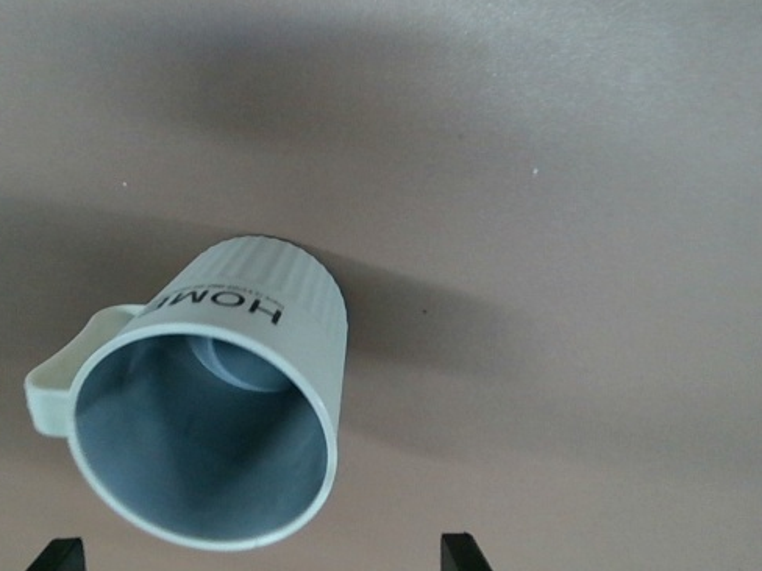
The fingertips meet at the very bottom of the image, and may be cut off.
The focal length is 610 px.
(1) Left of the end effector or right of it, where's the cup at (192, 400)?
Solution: left
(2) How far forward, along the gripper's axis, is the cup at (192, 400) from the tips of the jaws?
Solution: 0.101 m
